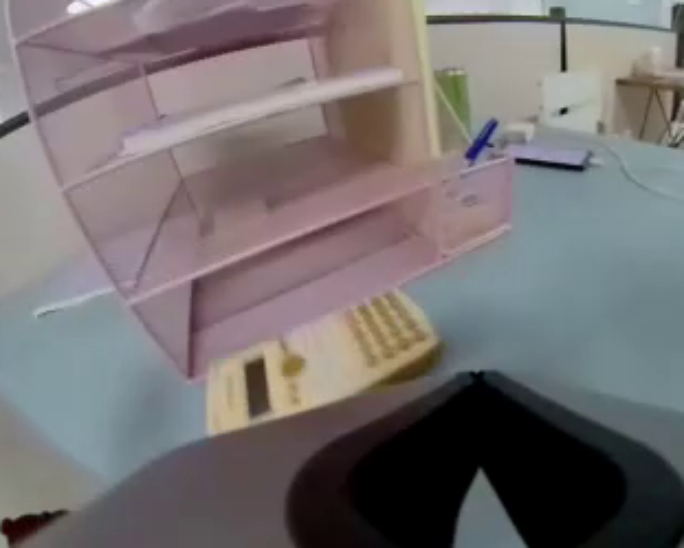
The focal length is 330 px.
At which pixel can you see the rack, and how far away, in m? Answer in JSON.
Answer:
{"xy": [265, 183], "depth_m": 0.364}

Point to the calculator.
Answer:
[320, 357]

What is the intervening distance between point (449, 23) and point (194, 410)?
897 millimetres

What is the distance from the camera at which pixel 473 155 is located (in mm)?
291

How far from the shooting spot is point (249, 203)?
32.0 cm

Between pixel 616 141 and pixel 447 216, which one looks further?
pixel 616 141

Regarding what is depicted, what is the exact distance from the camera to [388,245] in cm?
34.1

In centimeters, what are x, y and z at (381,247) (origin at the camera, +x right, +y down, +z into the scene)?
(3.9, -2.7, 34.1)

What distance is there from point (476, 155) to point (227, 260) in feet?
0.78

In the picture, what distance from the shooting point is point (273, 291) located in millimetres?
336

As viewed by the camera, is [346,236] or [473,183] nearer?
[473,183]

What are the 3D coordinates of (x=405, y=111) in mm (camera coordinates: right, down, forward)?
(48, -137, 256)

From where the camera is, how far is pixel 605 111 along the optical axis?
1.03m

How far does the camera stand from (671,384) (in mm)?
125

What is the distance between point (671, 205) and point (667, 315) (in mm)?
184

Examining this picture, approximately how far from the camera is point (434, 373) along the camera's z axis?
0.20m

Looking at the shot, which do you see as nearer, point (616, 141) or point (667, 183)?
point (667, 183)

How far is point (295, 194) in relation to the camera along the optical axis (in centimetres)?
30.4

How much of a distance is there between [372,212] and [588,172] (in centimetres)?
30.0
